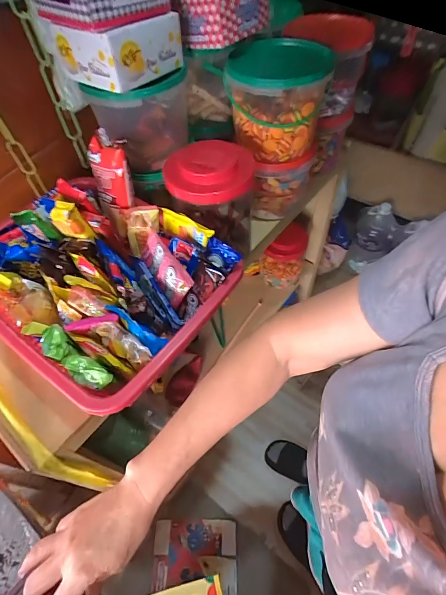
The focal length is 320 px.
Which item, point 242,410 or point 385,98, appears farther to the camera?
point 385,98

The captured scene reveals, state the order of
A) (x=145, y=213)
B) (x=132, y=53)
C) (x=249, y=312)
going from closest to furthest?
(x=132, y=53)
(x=145, y=213)
(x=249, y=312)

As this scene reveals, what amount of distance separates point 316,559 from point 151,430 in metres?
0.418

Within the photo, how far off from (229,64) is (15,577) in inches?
29.69

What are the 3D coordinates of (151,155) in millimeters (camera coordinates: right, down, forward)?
(-129, -259, 590)

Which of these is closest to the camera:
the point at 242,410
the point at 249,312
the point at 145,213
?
the point at 242,410

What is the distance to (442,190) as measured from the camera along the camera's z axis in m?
1.317

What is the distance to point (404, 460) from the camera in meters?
0.244

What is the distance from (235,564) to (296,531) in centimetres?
22.4

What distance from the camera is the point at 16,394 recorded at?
473mm

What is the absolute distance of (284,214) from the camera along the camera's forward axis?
0.672 m

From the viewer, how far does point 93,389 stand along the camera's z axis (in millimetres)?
380

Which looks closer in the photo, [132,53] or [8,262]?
[132,53]

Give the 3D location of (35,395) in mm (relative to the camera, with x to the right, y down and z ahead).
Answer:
(-280, 146, 483)

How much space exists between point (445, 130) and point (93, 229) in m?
1.323

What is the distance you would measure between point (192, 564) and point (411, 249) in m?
1.226

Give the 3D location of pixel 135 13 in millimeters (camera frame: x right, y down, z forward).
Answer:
(-113, -367, 418)

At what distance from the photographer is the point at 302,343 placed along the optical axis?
1.095ft

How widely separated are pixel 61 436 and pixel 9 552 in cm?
12.8

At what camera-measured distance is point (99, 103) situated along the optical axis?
47.0cm

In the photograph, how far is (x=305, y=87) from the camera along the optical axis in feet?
1.556

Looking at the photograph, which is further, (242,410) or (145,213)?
(145,213)

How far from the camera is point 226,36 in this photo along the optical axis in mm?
493
